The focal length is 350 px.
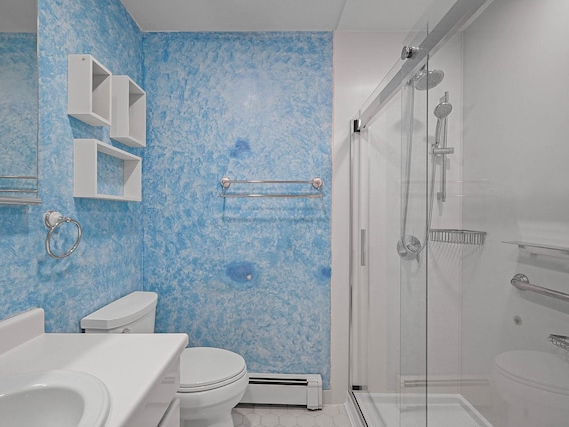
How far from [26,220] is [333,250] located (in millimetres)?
1560

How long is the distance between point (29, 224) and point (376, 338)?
151 centimetres

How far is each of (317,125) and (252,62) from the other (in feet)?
1.82

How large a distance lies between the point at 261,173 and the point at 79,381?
5.03 ft

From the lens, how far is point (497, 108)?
91 cm

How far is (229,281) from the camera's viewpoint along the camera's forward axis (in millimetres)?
2168

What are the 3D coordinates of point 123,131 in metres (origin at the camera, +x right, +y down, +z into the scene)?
(-0.80, -0.41, 1.74)

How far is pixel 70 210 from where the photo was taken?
55.9 inches

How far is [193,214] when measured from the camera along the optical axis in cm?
217

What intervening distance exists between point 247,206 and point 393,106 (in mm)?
1041

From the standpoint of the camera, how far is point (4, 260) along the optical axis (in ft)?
3.53

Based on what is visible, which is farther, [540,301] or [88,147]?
[88,147]

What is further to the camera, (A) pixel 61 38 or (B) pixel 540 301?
(A) pixel 61 38

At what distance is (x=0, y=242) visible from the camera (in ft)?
3.47

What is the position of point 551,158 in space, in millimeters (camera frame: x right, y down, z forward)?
(553, -114, 754)

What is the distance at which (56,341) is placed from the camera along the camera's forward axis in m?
1.12

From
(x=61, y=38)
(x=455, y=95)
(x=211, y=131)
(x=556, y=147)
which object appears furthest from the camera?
(x=211, y=131)

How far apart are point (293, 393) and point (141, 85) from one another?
2.08 meters

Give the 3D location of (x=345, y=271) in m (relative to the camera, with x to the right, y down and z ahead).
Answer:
(0.37, 0.36, 2.19)

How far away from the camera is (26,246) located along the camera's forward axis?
116 centimetres

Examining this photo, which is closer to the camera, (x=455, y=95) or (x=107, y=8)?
(x=455, y=95)

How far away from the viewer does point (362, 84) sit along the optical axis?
2177mm

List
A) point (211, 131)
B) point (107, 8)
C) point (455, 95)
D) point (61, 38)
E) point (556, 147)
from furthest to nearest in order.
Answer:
point (211, 131)
point (107, 8)
point (61, 38)
point (455, 95)
point (556, 147)
